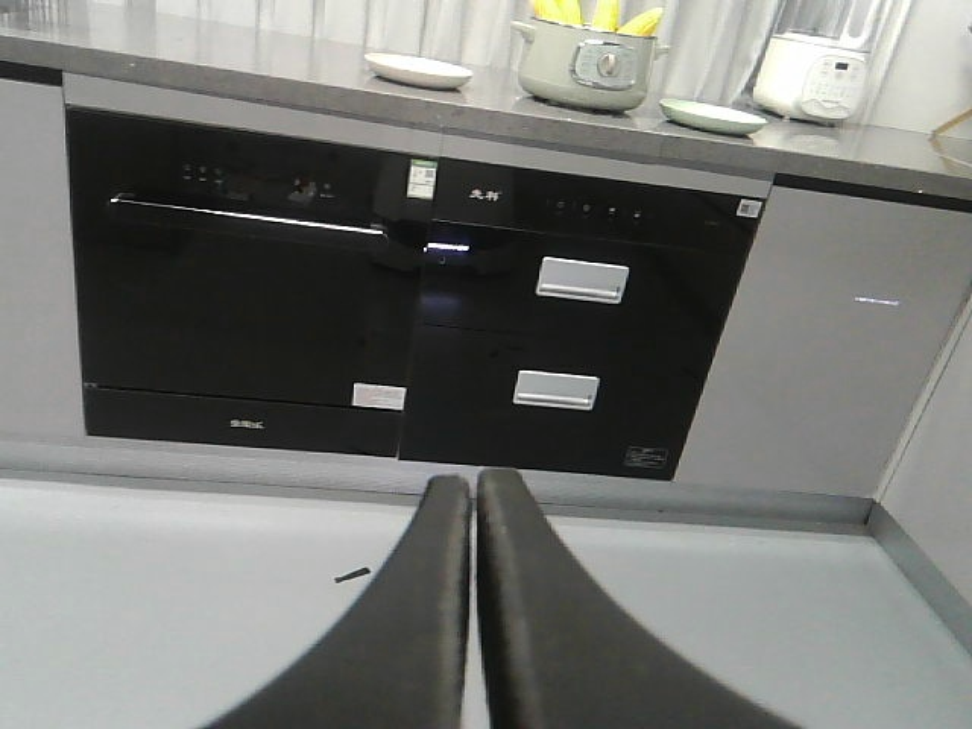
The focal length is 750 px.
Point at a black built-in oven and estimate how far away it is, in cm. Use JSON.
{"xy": [579, 292], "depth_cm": 143.8}
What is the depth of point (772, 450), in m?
1.674
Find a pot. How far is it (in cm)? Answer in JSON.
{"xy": [582, 67], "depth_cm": 141.2}
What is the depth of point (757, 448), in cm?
166.6
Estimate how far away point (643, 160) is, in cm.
134.2
